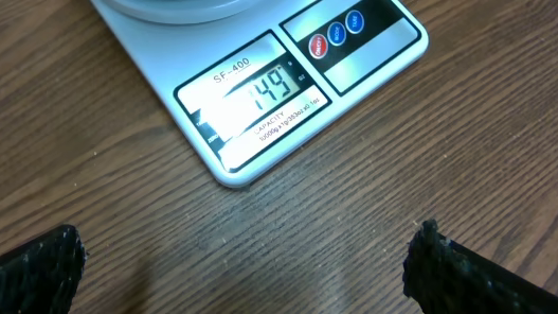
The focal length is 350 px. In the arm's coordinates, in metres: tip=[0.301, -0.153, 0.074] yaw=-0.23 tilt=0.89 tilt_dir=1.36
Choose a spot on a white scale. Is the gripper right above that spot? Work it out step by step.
White scale: at (263, 55)
Spot straight below the gripper: (253, 261)
Error right in the picture ≈ 0.005 m
Error up in the picture ≈ 0.106 m
Picture right, in the arm's axes = (cos(yaw), sin(yaw)) = (cos(-0.23), sin(-0.23)) = (0.974, -0.228)
Picture up, in the arm's axes = (-sin(yaw), cos(yaw)) = (0.228, 0.974)
Move = error right · picture right + error up · picture up = 0.005 · (0.974, -0.228) + 0.106 · (0.228, 0.974) = (0.029, 0.102) m
New position = tip + move = (0.301, -0.153) + (0.029, 0.102) = (0.330, -0.051) m
Length of the move = √(0.029² + 0.102²) = 0.106 m
Lined up (within 0.02 m)? 0.106 ≥ 0.02, so no
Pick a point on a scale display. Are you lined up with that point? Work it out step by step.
Scale display: at (255, 96)
Spot straight below the gripper: (253, 261)
Error right in the picture ≈ 0.001 m
Error up in the picture ≈ 0.081 m
Picture right, in the arm's axes = (cos(yaw), sin(yaw)) = (cos(-0.23), sin(-0.23)) = (0.974, -0.228)
Picture up, in the arm's axes = (-sin(yaw), cos(yaw)) = (0.228, 0.974)
Move = error right · picture right + error up · picture up = 0.001 · (0.974, -0.228) + 0.081 · (0.228, 0.974) = (0.019, 0.079) m
New position = tip + move = (0.301, -0.153) + (0.019, 0.079) = (0.320, -0.074) m
Length of the move = √(0.019² + 0.079²) = 0.081 m
Lined up (within 0.02 m)? 0.081 ≥ 0.02, so no
